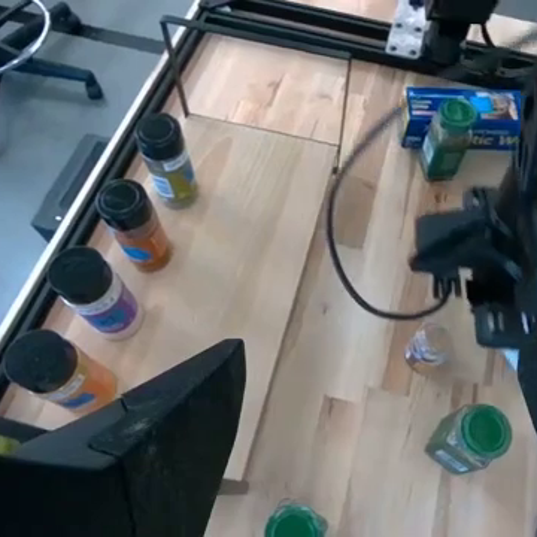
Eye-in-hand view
<question>From the camera's perspective, is 'to the right of the cap near 39,355' a wrong description of where the jar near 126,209 is?
(a) yes (b) no</question>
<answer>(b) no</answer>
<question>Which way should the cap near 39,355 slide to reach the farther side edge of the photo, left or right?
(a) left (b) right</question>
<answer>(b) right</answer>
<question>If I push the jar from its right side, will it move away from the centre or toward the centre of the photo?
(a) toward the centre (b) away from the centre</question>
<answer>(b) away from the centre</answer>
<question>Measuring in pixels up from the bottom edge of the photo, is the jar at a greater height than the cap near 39,355?
(a) yes (b) no</question>
<answer>(a) yes</answer>
